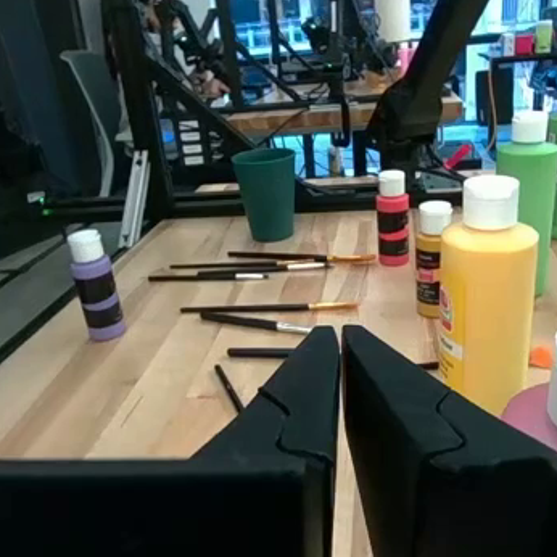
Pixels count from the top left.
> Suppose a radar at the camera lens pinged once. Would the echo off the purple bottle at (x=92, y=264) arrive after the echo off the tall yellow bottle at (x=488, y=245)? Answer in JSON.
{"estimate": "yes"}
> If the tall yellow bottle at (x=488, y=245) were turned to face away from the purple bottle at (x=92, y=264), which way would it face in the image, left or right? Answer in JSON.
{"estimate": "right"}
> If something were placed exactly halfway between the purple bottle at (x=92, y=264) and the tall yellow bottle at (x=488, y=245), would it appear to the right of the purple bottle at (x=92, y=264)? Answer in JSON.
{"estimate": "yes"}
